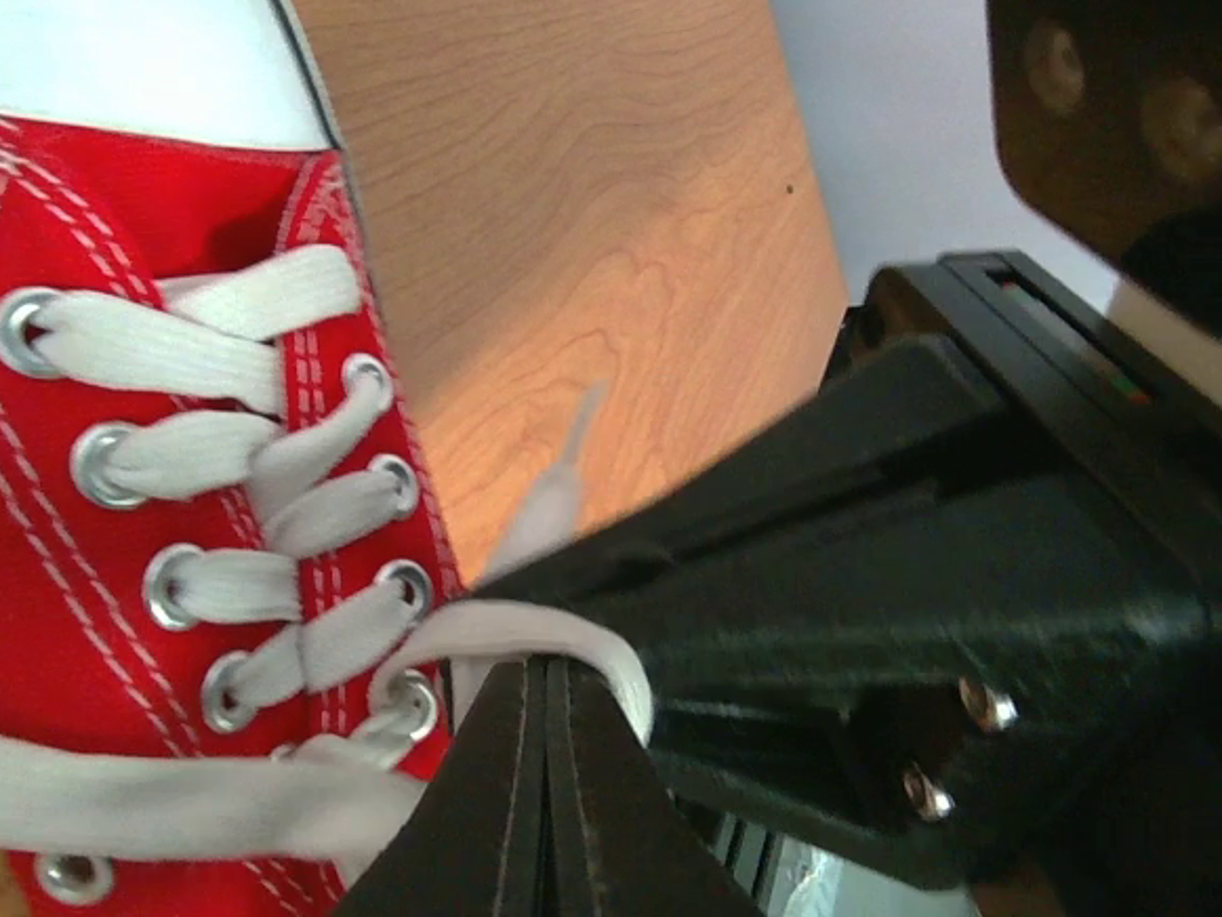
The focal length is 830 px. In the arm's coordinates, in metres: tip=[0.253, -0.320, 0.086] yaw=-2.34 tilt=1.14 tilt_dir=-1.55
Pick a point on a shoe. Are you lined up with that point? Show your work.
Shoe: at (163, 539)
Where the gripper would land if it went straight down: (375, 702)
Gap right in the image ≈ -0.030 m
Gap up in the image ≈ 0.020 m
Image right, in the arm's axes = (cos(yaw), sin(yaw)) = (cos(-2.34), sin(-2.34)) = (-0.696, -0.718)
Image up, in the arm's axes = (-sin(yaw), cos(yaw)) = (0.718, -0.696)
Move = gap right × image right + gap up × image up = -0.030 × (-0.696, -0.718) + 0.020 × (0.718, -0.696) = (0.035, 0.008) m
Target = tip + move = (0.253, -0.320) + (0.035, 0.008) = (0.288, -0.312) m
Distance to move = √(0.035² + 0.008²) = 0.036 m
Lined up (within 0.02 m)? 0.036 ≥ 0.02, so no
